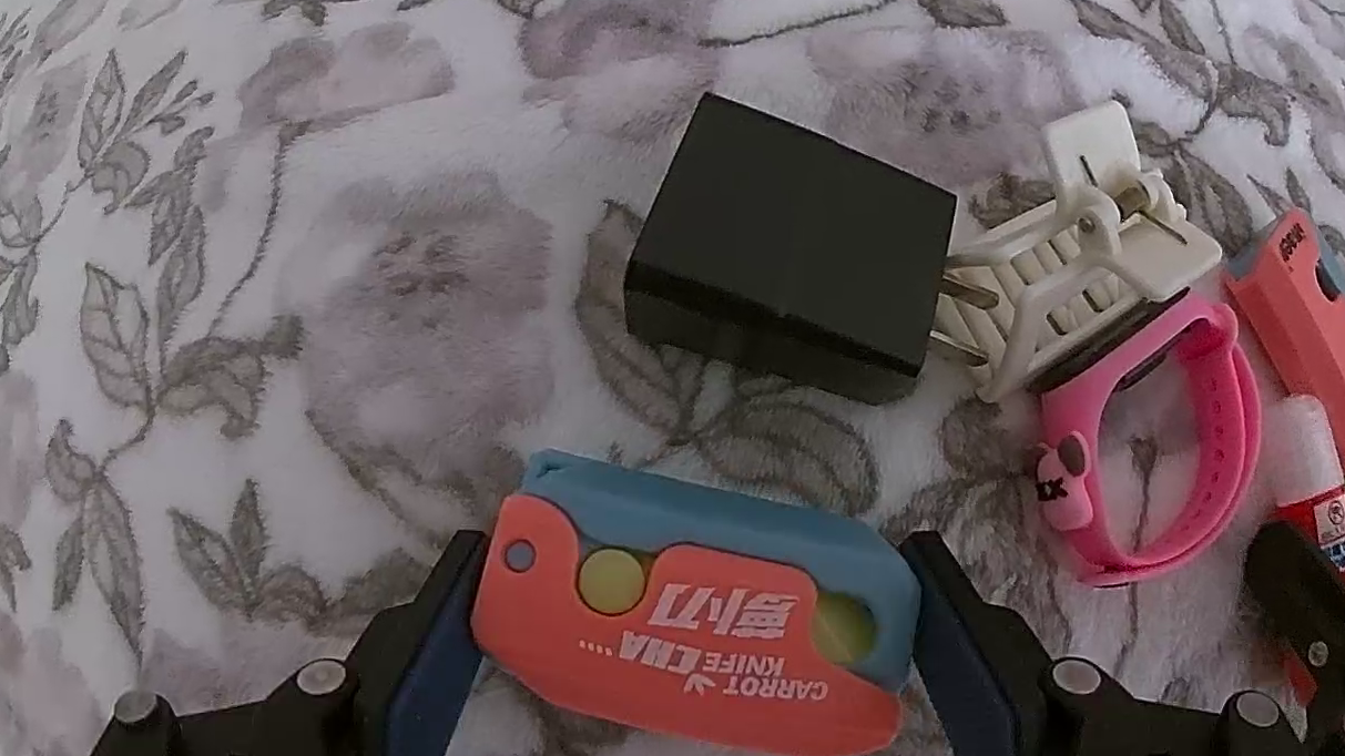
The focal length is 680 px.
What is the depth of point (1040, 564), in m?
0.12
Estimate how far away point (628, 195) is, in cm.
14.2
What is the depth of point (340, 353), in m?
0.13
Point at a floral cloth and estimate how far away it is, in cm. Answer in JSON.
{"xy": [363, 49], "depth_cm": 15.8}
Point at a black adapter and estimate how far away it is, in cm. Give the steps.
Pixel: (790, 248)
Endpoints: (650, 209), (936, 304)
Size in pixels = sqrt((936 - 650)**2 + (304 - 209)**2) = 301 px
Real size ~ 5.1 cm
Depth = focal length * real size / size in pixels = 680 * 5.1 / 301 = 11.5 cm
